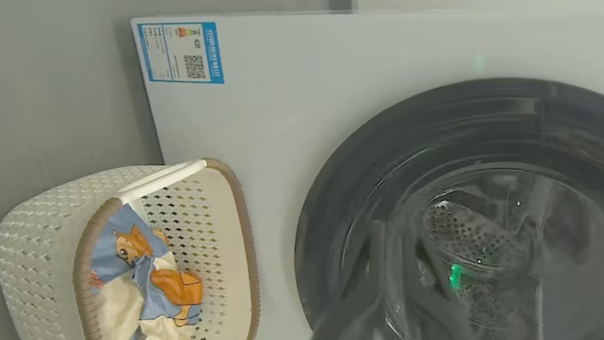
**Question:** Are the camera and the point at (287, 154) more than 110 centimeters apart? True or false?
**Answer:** false

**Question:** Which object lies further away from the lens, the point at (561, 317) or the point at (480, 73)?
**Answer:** the point at (561, 317)

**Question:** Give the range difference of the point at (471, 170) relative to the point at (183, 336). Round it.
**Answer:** -13 centimeters

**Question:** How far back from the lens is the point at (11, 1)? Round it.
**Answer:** 45 centimeters

